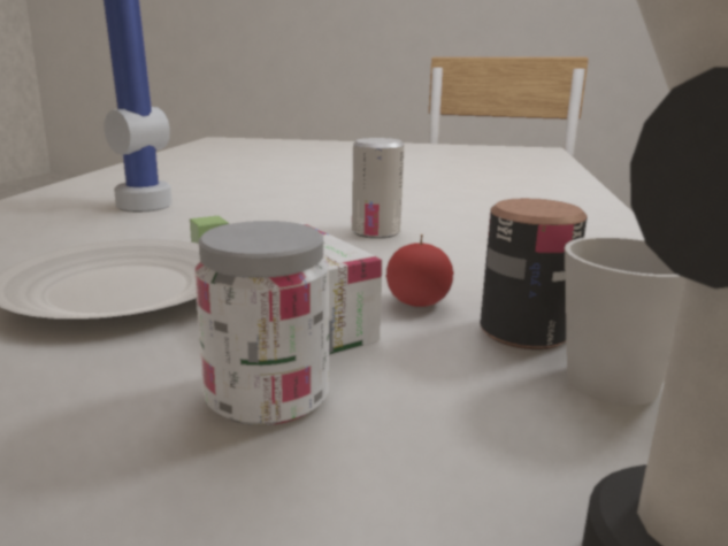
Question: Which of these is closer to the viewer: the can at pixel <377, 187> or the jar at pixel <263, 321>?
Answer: The jar.

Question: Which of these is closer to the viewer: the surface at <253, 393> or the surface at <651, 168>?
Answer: The surface at <651, 168>.

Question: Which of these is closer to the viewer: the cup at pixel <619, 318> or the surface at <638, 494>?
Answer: The surface at <638, 494>.

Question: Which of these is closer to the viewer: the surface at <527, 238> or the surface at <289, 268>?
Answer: The surface at <289, 268>.

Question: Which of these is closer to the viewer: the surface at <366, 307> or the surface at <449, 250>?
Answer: The surface at <366, 307>.

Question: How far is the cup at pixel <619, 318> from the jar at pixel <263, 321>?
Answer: Approx. 0.225 m.

